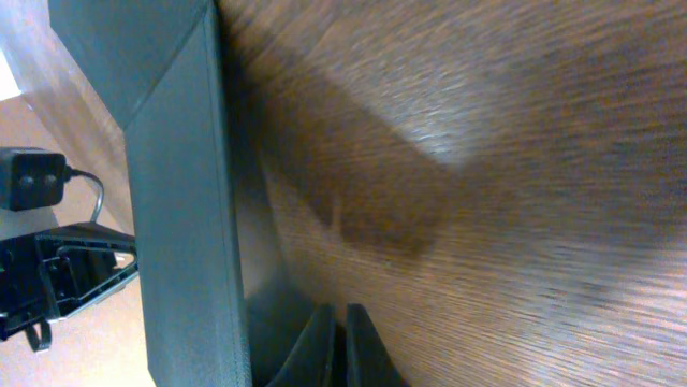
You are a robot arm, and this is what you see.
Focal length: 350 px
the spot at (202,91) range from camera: 4.4 inches
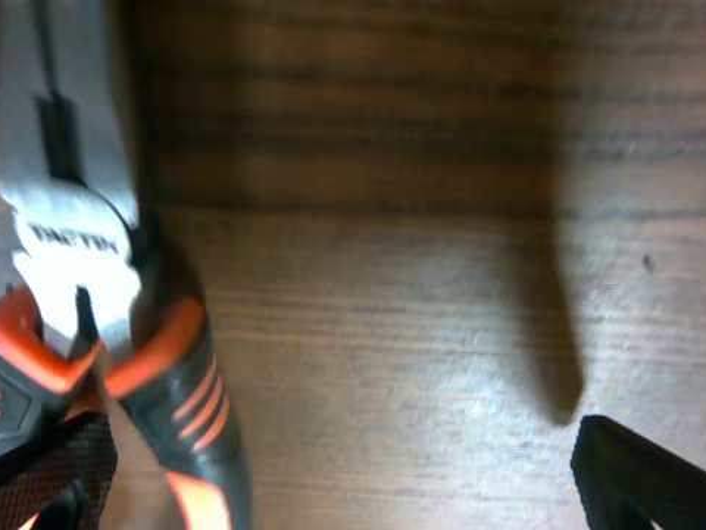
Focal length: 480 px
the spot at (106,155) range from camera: 2.6 inches
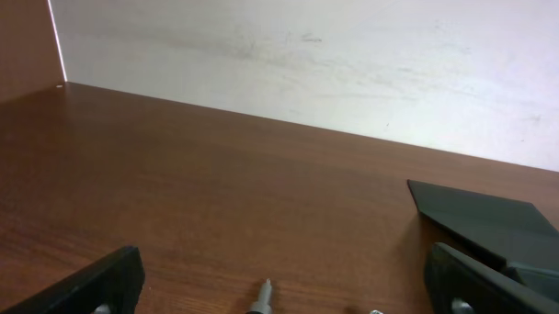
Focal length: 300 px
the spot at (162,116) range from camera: 22.6 inches
